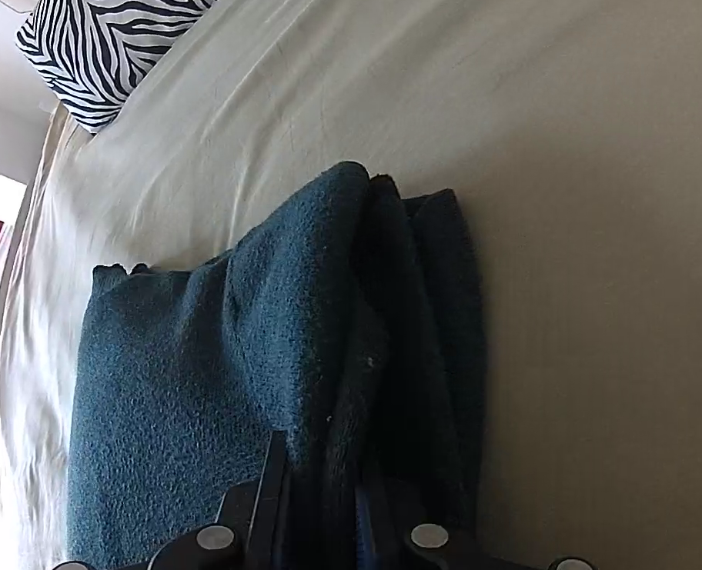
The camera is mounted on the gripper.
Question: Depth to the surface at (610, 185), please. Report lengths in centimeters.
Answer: 13.4

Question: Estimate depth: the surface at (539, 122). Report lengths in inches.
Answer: 6.2

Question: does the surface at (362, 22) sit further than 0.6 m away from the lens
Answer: no

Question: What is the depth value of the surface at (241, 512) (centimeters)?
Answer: 8.1

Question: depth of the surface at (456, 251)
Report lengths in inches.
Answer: 6.1

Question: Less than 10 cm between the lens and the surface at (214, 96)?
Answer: no

